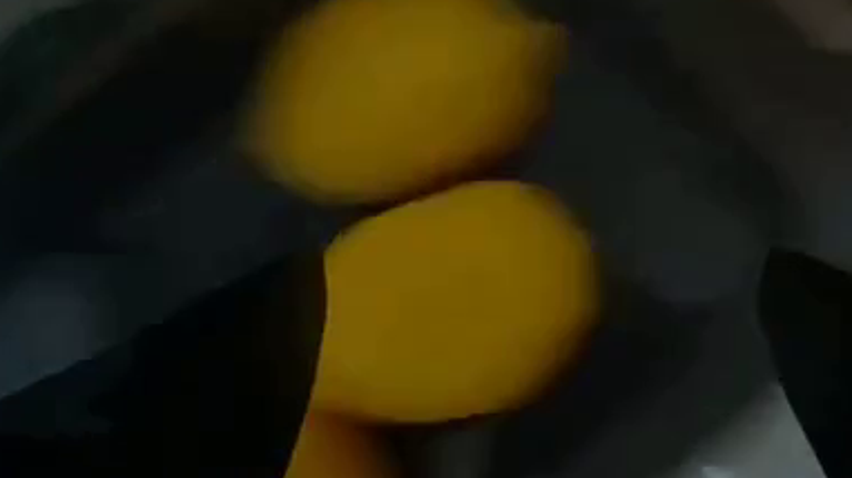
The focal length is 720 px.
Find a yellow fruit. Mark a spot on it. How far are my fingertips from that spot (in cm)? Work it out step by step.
Where the fingertips would meet: at (556, 287), depth: about 11.0 cm
Yellow fruit: at (462, 275), depth: about 16.1 cm
Forward = object depth - fingertip depth = 16.1 - 11.0 = 5.1 cm
Right of the fingertips: about -1.6 cm
Down from the fingertips: about 0.6 cm
Straight-line distance = sqrt(forward^2 + right^2 + down^2) = sqrt(5.1^2 + (-1.6)^2 + 0.6^2) = 5.4 cm
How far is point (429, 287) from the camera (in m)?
0.161
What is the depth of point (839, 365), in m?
0.087
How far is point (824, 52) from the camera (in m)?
0.211
